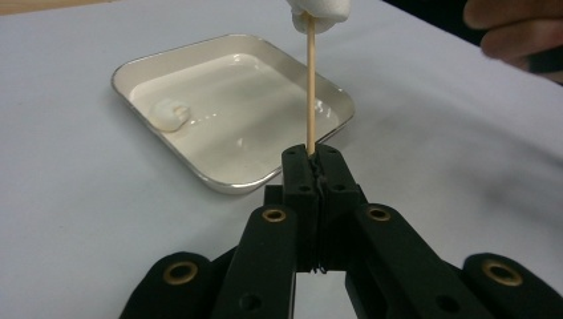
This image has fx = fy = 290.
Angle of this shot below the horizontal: 48 deg
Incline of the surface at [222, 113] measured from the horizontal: 1 deg
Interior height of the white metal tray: 1.6 cm
